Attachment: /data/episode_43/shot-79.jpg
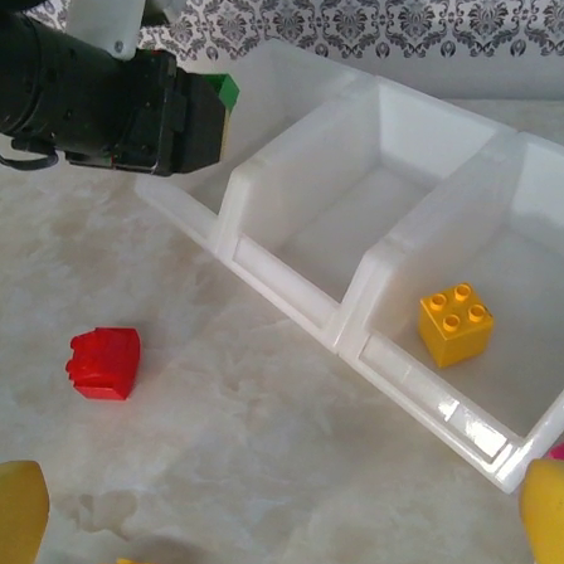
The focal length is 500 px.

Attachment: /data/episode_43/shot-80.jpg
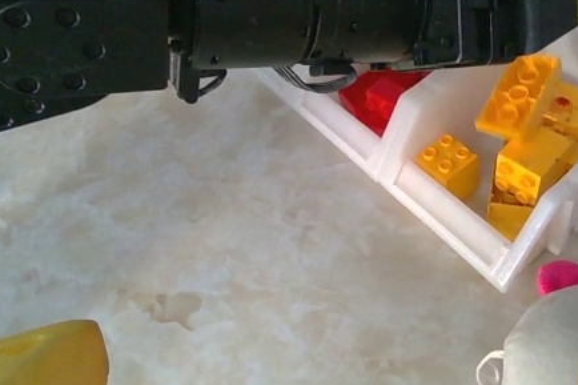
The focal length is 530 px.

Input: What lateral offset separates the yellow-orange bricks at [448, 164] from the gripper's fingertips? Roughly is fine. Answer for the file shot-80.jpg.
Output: right by 3 in
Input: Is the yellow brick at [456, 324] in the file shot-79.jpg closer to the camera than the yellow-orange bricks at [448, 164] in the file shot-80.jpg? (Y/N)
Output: Y
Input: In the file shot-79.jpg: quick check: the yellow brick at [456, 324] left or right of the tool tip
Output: right
